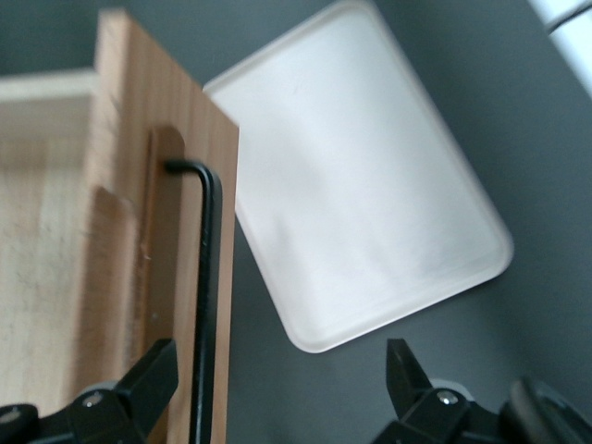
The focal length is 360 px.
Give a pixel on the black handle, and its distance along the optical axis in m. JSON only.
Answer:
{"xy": [206, 305], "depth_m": 0.163}

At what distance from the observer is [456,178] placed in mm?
409

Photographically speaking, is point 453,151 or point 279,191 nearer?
point 453,151

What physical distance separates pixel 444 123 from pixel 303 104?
0.573 ft

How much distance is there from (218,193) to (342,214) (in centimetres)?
27.8

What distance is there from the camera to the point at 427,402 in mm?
94

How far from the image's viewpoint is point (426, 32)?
0.43 m

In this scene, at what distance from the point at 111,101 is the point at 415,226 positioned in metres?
0.34

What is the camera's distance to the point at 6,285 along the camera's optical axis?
246mm

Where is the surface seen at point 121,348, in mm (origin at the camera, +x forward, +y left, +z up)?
(150, 76, -53)

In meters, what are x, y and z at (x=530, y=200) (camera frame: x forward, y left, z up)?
(0.389, -0.253, 0.025)

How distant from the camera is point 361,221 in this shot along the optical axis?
1.413 feet

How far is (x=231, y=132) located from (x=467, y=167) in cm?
28.4

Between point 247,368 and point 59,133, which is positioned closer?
point 59,133

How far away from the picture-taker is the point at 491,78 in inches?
16.13

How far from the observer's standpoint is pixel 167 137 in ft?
0.59

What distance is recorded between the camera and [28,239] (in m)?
0.25

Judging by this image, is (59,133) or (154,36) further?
(154,36)
